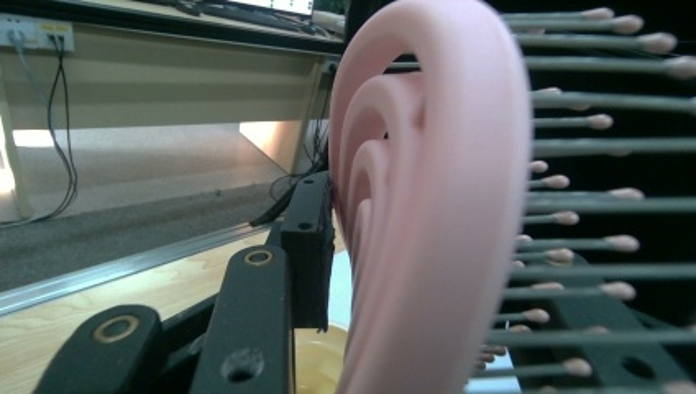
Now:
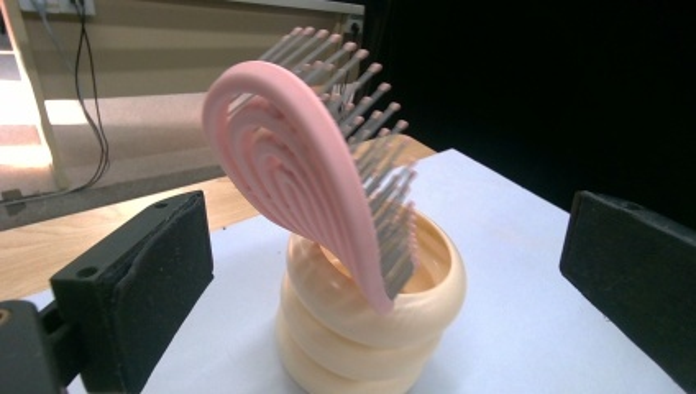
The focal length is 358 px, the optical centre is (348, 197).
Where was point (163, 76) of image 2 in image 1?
[139, 109]
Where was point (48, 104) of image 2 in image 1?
[16, 133]
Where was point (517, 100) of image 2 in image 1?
hidden
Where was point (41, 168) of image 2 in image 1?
[3, 194]
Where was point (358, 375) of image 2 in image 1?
out of view
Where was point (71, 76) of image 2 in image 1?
[44, 107]
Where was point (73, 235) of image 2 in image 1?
[43, 328]
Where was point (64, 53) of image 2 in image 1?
[39, 86]
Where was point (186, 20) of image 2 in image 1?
[166, 57]
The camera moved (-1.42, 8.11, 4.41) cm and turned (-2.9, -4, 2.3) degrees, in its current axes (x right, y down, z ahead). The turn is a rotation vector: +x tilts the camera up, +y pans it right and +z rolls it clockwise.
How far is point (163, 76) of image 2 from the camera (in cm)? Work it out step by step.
Same point in image 1: (139, 109)
Lens distortion: small
With the camera's turn undone = (139, 109) rotated by (2.9, 4, -2.3) degrees = (165, 101)
Disparity in y = 101 - 76 = 25 px
Pixels from centre = 101 - 197 = -96 px
Depth = (focal length · move down - pixels from centre · move ahead) / disparity = (358 · 8.11 - (-96) · 4.41) / 25 = (2903.38 - (-423.36)) / 25 = 3326.74 / 25 = 133.1 cm
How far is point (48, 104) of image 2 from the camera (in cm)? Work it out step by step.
Same point in image 1: (16, 133)
Lens distortion: small
With the camera's turn undone = (16, 133) rotated by (2.9, 4, -2.3) degrees = (55, 131)
Disparity in y = 131 - 104 = 27 px
Pixels from centre = 131 - 197 = -66 px
Depth = (focal length · move down - pixels from centre · move ahead) / disparity = (358 · 8.11 - (-66) · 4.41) / 27 = (2903.38 - (-291.06)) / 27 = 3194.44 / 27 = 118.3 cm
